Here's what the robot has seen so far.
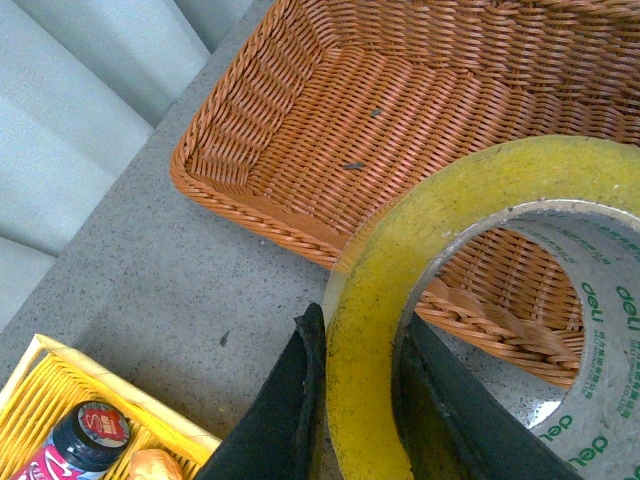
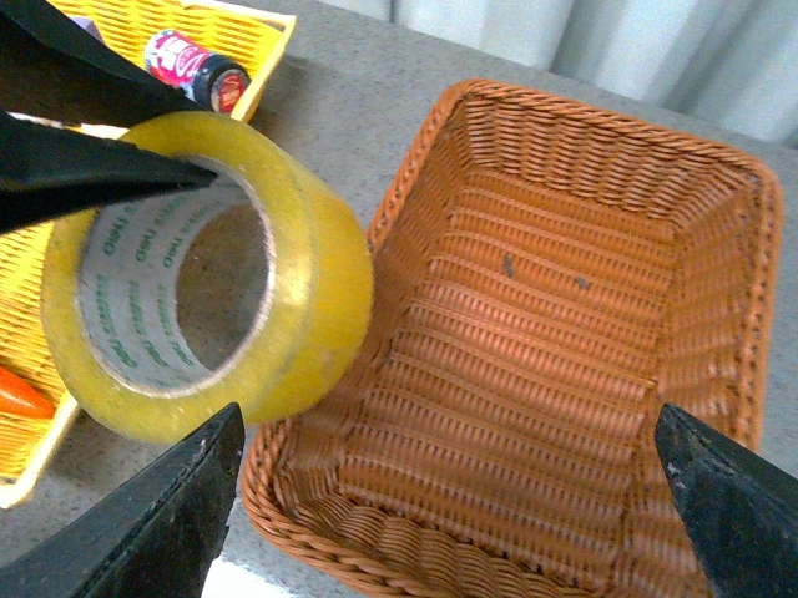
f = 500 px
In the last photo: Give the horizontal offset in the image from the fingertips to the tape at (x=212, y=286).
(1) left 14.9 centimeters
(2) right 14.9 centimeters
1
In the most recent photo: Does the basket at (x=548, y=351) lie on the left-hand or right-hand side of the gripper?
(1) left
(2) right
2
